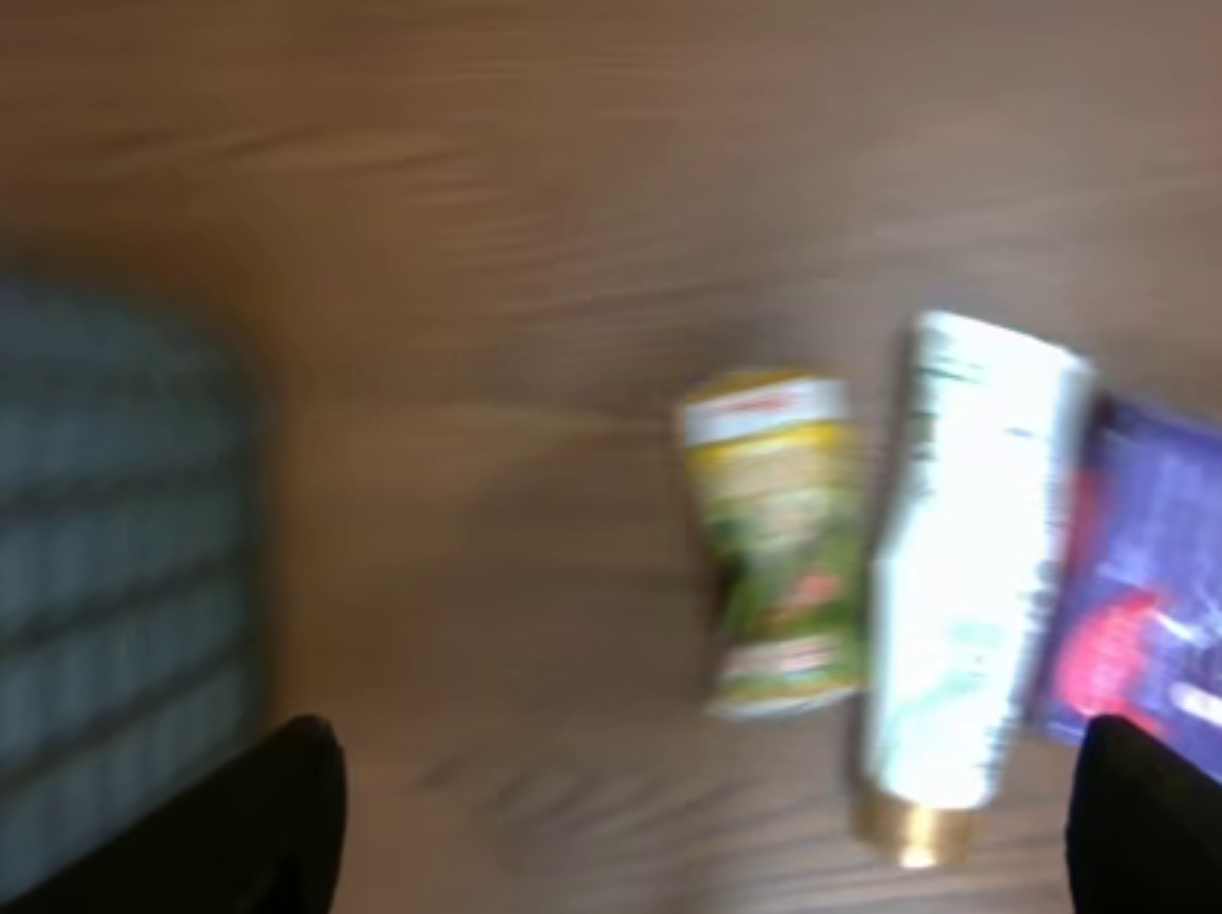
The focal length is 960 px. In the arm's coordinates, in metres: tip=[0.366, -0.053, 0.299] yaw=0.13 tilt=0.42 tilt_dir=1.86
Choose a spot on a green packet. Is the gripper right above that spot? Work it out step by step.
Green packet: at (766, 440)
Spot straight below the gripper: (735, 493)
Gap right in the image ≈ 0.012 m
Gap up in the image ≈ 0.021 m
Image right, in the arm's axes = (cos(yaw), sin(yaw)) = (cos(0.13), sin(0.13)) = (0.992, 0.130)
Image up, in the arm's axes = (-sin(yaw), cos(yaw)) = (-0.130, 0.992)
Move = gap right × image right + gap up × image up = 0.012 × (0.992, 0.130) + 0.021 × (-0.130, 0.992) = (0.009, 0.022) m
Goal = tip + move = (0.366, -0.053) + (0.009, 0.022) = (0.375, -0.031) m
Length of the move = √(0.009² + 0.022²) = 0.024 m
Lined up (within 0.02 m)? 0.024 ≥ 0.02, so no
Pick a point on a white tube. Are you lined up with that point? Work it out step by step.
White tube: at (968, 558)
Spot straight below the gripper: (735, 493)
Gap right in the image ≈ 0.091 m
Gap up in the image ≈ -0.024 m
Image right, in the arm's axes = (cos(yaw), sin(yaw)) = (cos(0.13), sin(0.13)) = (0.992, 0.130)
Image up, in the arm's axes = (-sin(yaw), cos(yaw)) = (-0.130, 0.992)
Move = gap right × image right + gap up × image up = 0.091 × (0.992, 0.130) + (-0.024) × (-0.130, 0.992) = (0.093, -0.012) m
Goal = tip + move = (0.366, -0.053) + (0.093, -0.012) = (0.459, -0.065) m
Length of the move = √(0.093² + (-0.012)²) = 0.094 m
Lined up (within 0.02 m)? 0.094 ≥ 0.02, so no
